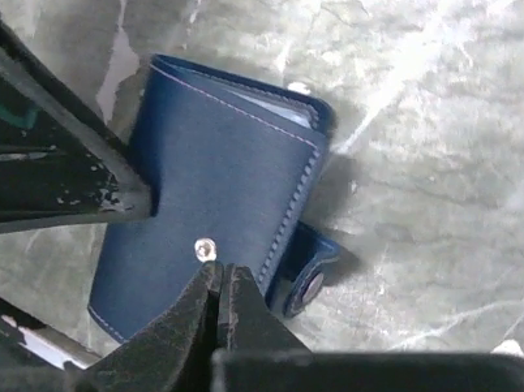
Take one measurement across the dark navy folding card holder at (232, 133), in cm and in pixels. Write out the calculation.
True span ≈ 6.5 cm
Edges: (156, 201), (337, 248)
Span in the image = √((337 - 156)² + (248 - 201)²) = 187 px
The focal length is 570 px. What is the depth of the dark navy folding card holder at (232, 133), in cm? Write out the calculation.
Depth = focal length × true span / span in the image = 570 × 6.5 / 187 = 19.8 cm
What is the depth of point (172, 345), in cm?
9.0
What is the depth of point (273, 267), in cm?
17.8
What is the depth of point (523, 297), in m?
0.165
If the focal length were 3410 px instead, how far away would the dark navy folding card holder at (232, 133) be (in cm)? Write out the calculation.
Depth = focal length × true span / span in the image = 3410 × 6.5 / 187 = 118.5 cm
